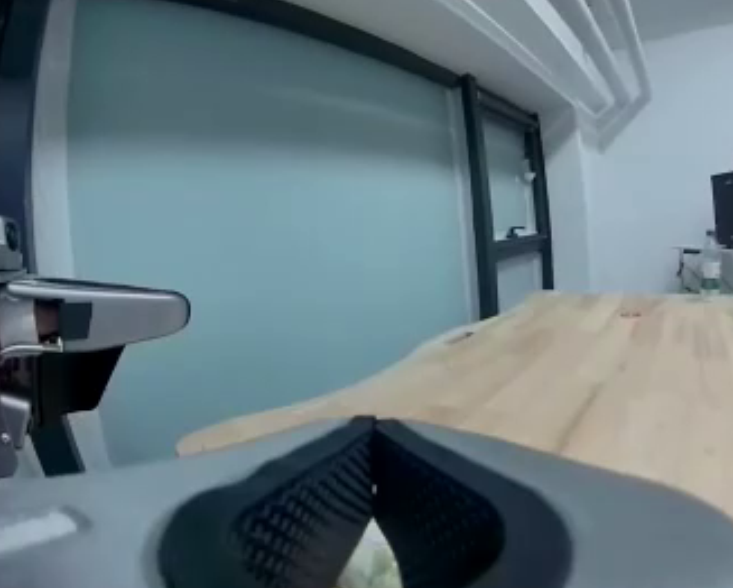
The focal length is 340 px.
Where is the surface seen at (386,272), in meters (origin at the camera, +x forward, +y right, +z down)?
(1.263, 0.076, -0.079)

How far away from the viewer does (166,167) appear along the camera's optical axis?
2.428ft

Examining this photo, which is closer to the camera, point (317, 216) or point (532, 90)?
point (317, 216)

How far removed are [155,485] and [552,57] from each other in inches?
92.53

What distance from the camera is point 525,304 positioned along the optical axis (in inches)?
45.39

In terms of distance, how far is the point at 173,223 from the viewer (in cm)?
77.1

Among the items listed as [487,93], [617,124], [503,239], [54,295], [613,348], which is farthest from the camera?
[617,124]

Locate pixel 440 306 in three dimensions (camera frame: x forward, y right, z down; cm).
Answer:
(149.7, 33.0, 5.8)

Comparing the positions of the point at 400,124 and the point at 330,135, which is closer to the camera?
the point at 330,135

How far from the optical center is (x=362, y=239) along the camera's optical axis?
1.173 meters

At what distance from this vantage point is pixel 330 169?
1060 millimetres

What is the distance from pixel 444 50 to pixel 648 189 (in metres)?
2.342

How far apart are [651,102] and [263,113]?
3.134 meters

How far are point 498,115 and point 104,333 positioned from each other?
2.064m

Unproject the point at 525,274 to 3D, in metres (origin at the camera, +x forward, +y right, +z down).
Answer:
(2.071, 1.029, -0.110)

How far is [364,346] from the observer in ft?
3.990

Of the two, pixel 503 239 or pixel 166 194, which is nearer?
pixel 166 194

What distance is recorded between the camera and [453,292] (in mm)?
1564

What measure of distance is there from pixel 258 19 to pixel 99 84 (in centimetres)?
51.1

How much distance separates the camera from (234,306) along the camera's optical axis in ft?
2.942

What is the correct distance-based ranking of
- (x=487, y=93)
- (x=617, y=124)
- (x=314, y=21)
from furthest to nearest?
(x=617, y=124) > (x=487, y=93) > (x=314, y=21)

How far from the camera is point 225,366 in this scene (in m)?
0.891

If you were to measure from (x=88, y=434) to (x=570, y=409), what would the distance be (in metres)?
1.002
